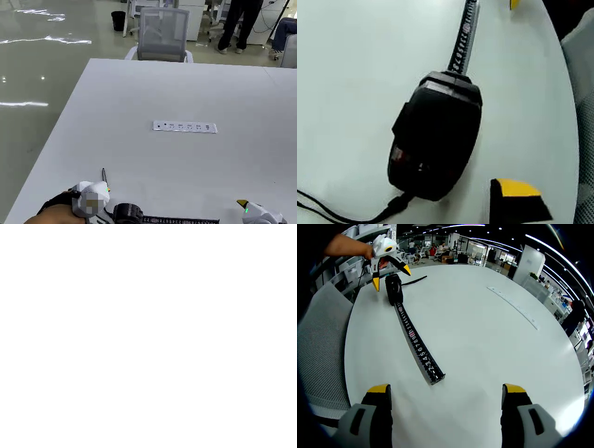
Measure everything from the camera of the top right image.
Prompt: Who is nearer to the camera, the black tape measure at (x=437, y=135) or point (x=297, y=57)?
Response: The black tape measure at (x=437, y=135) is nearer.

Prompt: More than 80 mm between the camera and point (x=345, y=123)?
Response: yes

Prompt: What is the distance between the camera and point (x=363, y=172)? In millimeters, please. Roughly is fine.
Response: Roughly 155 mm.

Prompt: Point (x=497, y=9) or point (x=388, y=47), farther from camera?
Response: It would be point (x=497, y=9).

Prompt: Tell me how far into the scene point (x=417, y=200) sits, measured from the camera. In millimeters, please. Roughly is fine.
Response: 156 mm from the camera.

